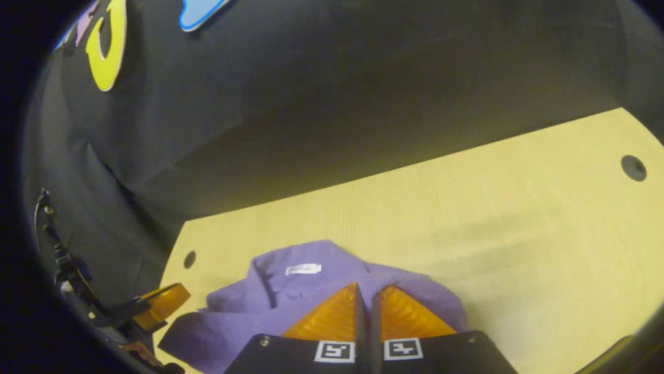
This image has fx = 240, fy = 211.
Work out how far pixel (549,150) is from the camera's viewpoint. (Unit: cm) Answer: Around 21.6 centimeters.
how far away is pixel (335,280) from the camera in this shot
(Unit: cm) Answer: It's 25.2 centimeters away.
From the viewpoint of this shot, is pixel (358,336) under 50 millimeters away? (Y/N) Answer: N
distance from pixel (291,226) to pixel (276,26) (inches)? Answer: I get 12.9 inches.
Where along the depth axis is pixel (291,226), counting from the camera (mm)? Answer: It's about 375 millimeters away.
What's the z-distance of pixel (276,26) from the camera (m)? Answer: Maybe 0.193 meters.
